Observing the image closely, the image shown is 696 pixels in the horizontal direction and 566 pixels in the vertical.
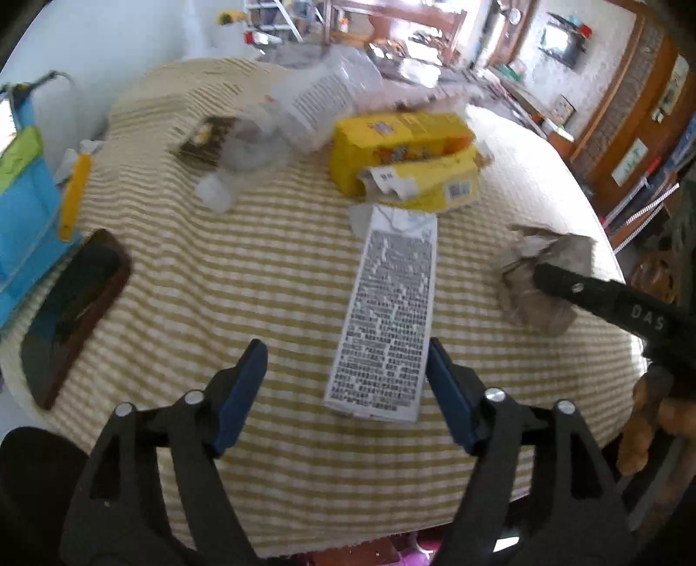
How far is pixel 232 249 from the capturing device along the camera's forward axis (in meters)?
0.185

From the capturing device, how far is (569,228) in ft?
0.866

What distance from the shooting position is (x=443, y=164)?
0.183m

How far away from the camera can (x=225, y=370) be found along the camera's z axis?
86 mm

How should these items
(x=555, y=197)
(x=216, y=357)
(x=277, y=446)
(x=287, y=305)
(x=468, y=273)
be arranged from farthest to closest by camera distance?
(x=555, y=197)
(x=468, y=273)
(x=287, y=305)
(x=216, y=357)
(x=277, y=446)

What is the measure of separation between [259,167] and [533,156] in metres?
0.433

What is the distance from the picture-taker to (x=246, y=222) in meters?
0.198

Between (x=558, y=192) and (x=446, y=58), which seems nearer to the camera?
(x=558, y=192)

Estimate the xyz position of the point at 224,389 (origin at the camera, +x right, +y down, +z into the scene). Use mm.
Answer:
(-40, 39, 76)

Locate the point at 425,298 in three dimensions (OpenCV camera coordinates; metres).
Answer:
(0.036, 0.011, 0.117)

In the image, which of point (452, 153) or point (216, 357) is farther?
point (452, 153)

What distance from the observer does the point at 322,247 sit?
0.641 feet

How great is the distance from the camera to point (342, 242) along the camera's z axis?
200 millimetres

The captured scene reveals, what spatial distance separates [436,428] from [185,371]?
6.27 inches

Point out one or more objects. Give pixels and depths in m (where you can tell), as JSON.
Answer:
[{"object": "striped tablecloth", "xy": [261, 270], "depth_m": 0.179}, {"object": "white carton", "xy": [387, 313], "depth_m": 0.115}, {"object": "bottle", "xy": [269, 144], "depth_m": 0.170}, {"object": "dark phone", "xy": [73, 313]}, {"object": "wad", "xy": [522, 304], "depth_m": 0.169}]

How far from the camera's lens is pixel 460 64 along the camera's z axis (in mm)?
3376

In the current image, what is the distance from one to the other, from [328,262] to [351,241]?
0.085 feet

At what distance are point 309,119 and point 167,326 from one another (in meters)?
0.171
